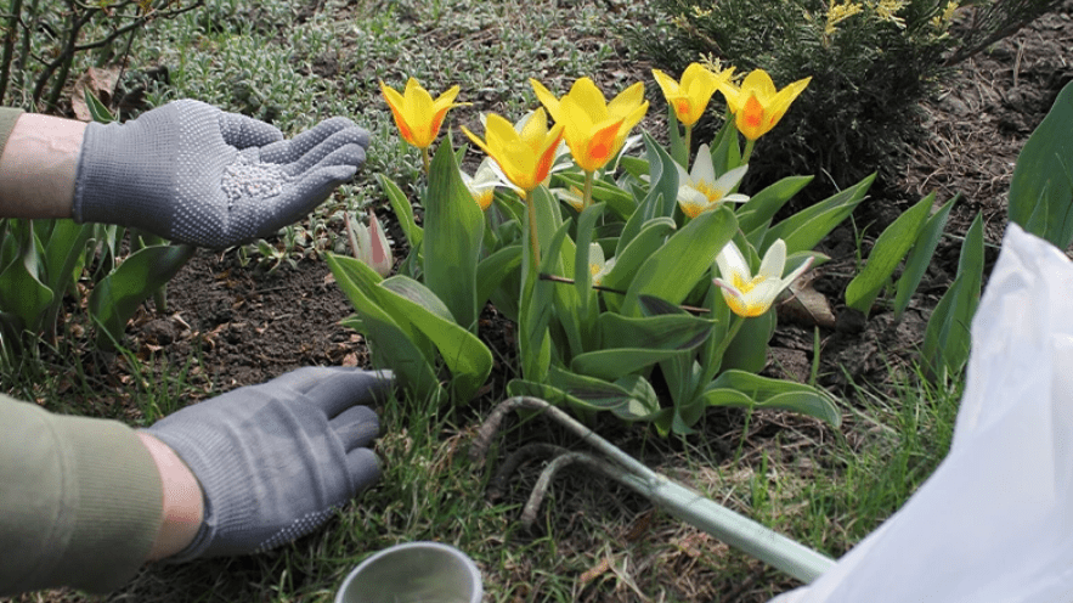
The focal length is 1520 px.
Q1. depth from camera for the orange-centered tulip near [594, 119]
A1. 100.5 cm.

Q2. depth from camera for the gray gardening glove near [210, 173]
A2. 115.7 cm.

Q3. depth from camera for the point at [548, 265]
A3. 101.5 cm.

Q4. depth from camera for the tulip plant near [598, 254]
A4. 107.4 cm.

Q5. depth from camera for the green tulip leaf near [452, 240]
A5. 106.3 cm.

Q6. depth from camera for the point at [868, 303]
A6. 116.3 cm.

